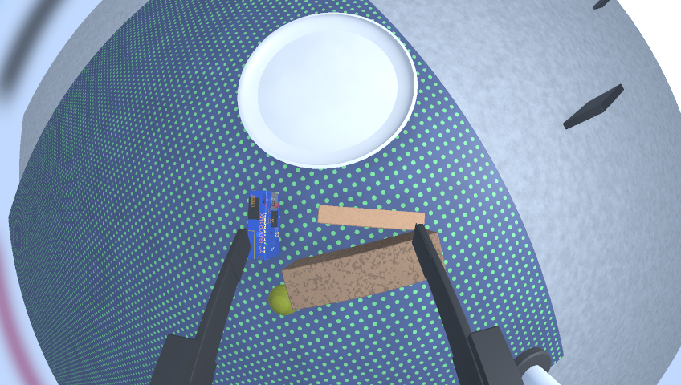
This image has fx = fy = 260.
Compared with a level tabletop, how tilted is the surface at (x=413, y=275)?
roughly 0 deg
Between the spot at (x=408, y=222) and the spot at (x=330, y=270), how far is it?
roughly 3 inches
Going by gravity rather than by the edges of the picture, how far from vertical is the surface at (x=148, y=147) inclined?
roughly 90 deg
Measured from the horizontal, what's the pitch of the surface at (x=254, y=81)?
roughly 25 deg
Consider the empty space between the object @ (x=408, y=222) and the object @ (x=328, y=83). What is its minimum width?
roughly 2 inches
